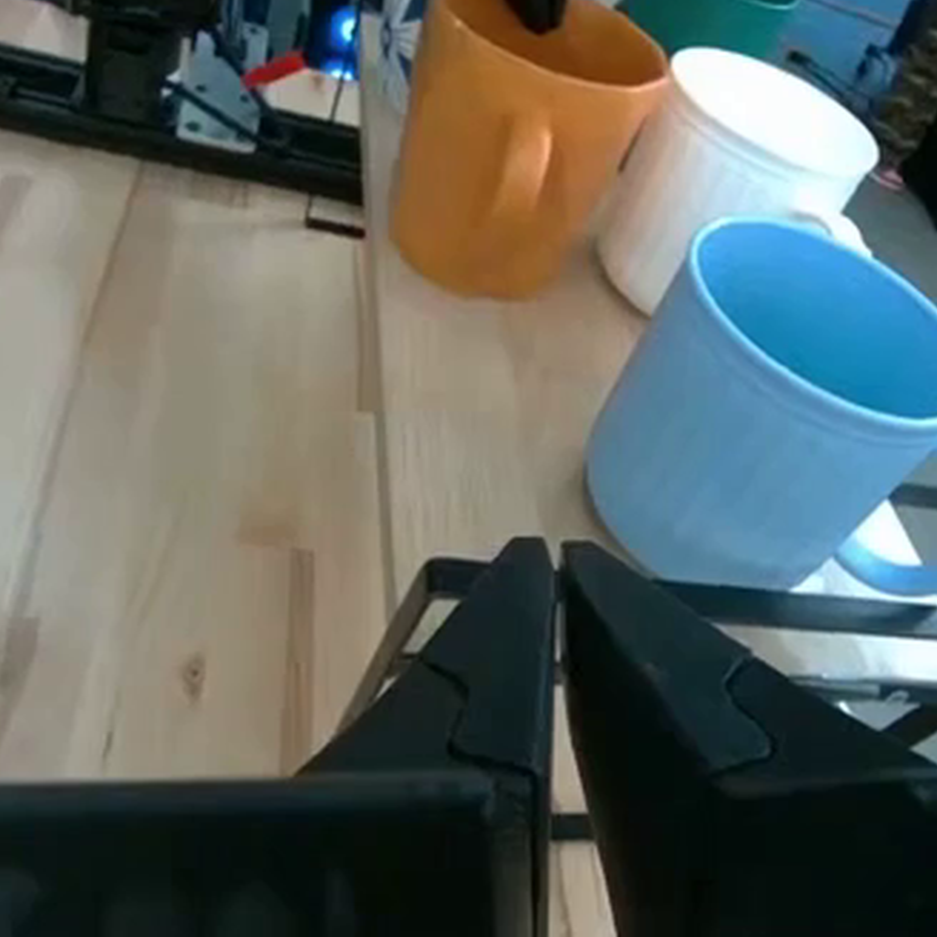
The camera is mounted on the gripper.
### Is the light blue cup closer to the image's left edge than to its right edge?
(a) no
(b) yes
a

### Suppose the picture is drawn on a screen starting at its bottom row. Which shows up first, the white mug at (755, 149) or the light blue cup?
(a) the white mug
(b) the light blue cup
b

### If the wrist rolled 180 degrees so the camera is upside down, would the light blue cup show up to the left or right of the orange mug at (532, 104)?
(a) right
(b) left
b

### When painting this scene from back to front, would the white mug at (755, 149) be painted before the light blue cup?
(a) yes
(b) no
a

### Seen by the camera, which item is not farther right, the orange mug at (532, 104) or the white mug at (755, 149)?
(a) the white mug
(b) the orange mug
b

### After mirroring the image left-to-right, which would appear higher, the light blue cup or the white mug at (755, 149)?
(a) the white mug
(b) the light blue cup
a

